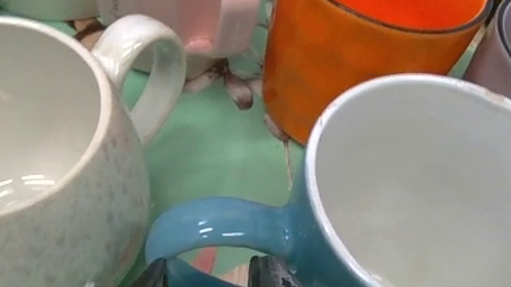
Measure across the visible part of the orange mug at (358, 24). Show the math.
Real size ≈ 8.3 cm
Edge pixels: (272, 21), (477, 30)
Size in pixels = sqrt((477 - 272)^2 + (30 - 21)^2) = 205 px
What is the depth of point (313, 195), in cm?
13.3
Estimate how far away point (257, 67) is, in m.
0.31
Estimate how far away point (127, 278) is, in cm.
22.3
